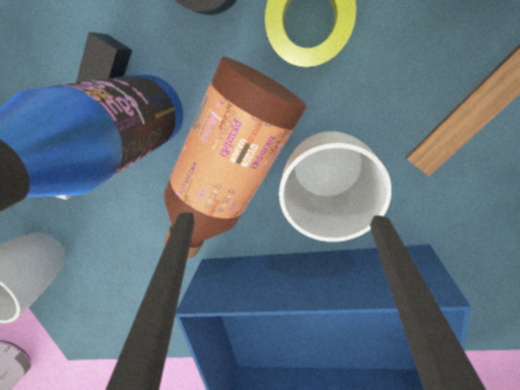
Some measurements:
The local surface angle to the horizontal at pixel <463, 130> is 0°.
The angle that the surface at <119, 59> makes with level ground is 89°.
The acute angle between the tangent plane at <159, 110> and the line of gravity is 0°.
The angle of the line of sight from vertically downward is 27°.
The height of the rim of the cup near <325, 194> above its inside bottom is 0.05 meters.
